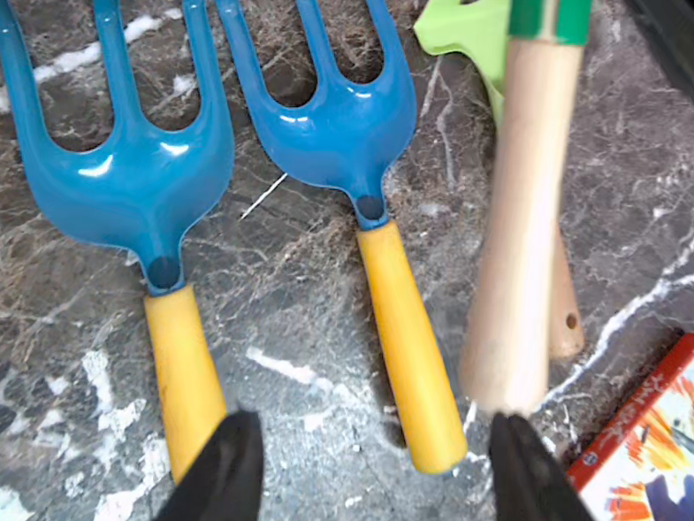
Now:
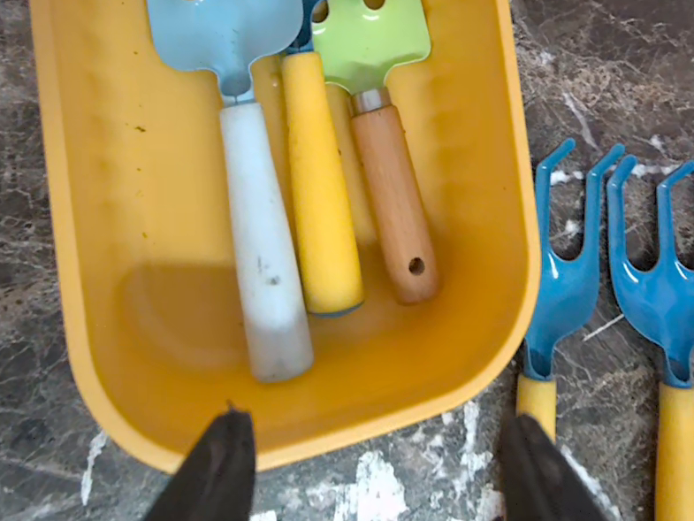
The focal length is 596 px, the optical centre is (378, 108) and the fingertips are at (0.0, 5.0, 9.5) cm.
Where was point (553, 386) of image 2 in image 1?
[190, 294]
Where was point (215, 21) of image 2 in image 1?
out of view
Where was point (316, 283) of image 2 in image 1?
out of view
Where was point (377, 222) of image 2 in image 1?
out of view
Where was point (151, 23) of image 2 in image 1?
out of view
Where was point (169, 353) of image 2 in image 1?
out of view
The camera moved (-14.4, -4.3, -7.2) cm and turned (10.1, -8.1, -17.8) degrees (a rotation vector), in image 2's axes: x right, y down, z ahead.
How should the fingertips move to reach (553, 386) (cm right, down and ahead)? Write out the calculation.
Same point in image 1: (190, 294)
Lens distortion: small
Without the rotation = (190, 294) rotated by (-10.1, 8.1, 17.8) degrees = (205, 348)
Disparity in x = 205 - 553 = -348 px
Pixels from centre = 205 - 378 = -173 px
Depth = (focal length * move right - pixels from centre * move ahead) / disparity = (596 * (-14.4) - (-173) * (-7.2)) / (-348) = (-8582.4 - 1245.6) / (-348) = -9828 / (-348) = 28.2 cm
Right of the camera: about 8.3 cm
Down from the camera: about 12.3 cm
From the fingertips = (right, down, depth) - fingertips = (8.3, 12.3, 28.2) - (0.0, 5.0, 9.5) = (8.3, 7.3, 18.7) cm
Between the fingers? no
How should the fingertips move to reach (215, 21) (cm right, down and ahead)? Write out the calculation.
Same point in image 1: out of view, so can't triangulate
Depth: about 24.2 cm
Right of the camera: about -6.6 cm
Down from the camera: about -3.3 cm
From the fingertips = (right, down, depth) - fingertips = (-6.6, -3.3, 24.2) - (0.0, 5.0, 9.5) = (-6.6, -8.3, 14.7) cm
Between the fingers? no
